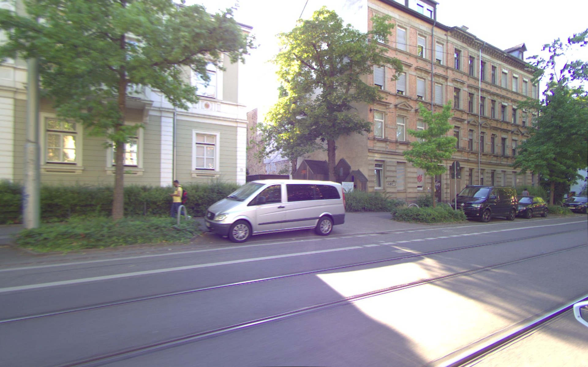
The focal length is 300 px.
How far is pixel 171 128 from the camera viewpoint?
14568 millimetres

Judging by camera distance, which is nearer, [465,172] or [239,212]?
[239,212]

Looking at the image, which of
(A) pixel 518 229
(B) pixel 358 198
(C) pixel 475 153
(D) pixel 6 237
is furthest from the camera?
(C) pixel 475 153

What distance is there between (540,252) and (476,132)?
25233mm

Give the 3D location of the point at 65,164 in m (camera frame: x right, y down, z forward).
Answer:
(-9.35, -0.85, 12.22)

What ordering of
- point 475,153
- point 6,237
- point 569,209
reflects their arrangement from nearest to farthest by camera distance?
point 6,237
point 569,209
point 475,153

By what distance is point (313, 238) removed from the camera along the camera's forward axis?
9.31 meters

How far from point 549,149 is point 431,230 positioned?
18598mm

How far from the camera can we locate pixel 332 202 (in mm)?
11036

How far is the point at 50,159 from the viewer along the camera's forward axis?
40.1 ft

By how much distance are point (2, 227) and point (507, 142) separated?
3965 cm

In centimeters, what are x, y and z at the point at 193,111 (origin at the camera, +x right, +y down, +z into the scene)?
(-515, -358, 1509)

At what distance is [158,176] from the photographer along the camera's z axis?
46.3 feet

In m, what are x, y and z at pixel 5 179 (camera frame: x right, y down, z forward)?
(-10.16, -0.19, 10.52)

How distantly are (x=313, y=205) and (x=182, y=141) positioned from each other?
318 inches

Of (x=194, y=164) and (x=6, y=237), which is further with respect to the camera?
(x=194, y=164)

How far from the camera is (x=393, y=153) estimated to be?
22911mm

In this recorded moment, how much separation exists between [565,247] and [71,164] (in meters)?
16.9

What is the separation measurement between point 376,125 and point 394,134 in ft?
5.90

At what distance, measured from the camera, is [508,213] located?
18.3 meters

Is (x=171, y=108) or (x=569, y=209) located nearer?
(x=171, y=108)

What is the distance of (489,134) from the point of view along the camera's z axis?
30957 millimetres

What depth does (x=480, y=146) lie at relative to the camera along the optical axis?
29.8 m
